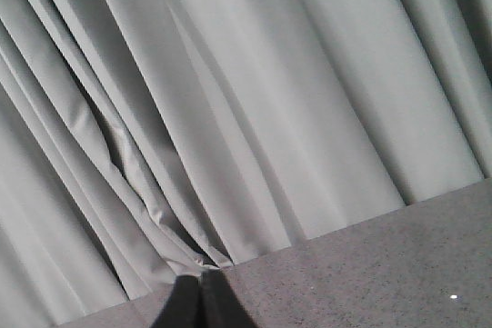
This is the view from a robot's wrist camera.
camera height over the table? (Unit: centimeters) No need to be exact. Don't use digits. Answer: Thirty centimetres
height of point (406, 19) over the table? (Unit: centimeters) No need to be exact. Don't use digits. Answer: Twenty-five centimetres
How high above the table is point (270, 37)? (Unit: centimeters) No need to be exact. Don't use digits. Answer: Thirty-one centimetres
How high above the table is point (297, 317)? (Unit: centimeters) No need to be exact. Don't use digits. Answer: Zero centimetres
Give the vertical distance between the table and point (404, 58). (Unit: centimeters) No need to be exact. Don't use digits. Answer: Twenty-one centimetres
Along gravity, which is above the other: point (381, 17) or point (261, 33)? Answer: Point (261, 33)
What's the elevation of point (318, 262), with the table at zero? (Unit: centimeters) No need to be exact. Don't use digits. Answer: Zero centimetres
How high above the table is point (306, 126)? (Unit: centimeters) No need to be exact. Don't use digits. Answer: Seventeen centimetres
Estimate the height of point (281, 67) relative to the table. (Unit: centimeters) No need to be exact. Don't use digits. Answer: Twenty-seven centimetres
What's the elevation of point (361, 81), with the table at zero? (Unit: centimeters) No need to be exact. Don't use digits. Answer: Twenty centimetres
